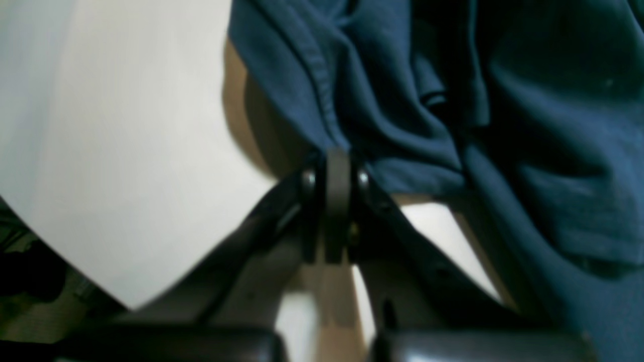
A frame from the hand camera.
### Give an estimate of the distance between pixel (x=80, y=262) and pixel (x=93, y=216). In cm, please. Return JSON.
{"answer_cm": 1.8}

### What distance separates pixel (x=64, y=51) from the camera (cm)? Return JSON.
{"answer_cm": 13.6}

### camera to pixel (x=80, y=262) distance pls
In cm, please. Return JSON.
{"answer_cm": 10.7}

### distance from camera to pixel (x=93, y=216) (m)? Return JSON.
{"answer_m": 0.112}

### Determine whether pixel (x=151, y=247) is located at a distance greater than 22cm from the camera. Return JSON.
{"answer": false}

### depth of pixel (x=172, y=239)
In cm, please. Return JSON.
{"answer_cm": 11.0}

